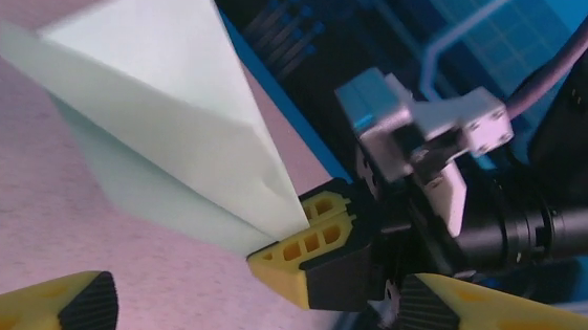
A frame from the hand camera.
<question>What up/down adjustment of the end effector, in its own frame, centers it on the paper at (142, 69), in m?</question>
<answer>0.026 metres up</answer>
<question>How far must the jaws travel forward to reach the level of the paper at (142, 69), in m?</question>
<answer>0.087 metres</answer>
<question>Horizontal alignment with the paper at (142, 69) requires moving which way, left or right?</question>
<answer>left</answer>
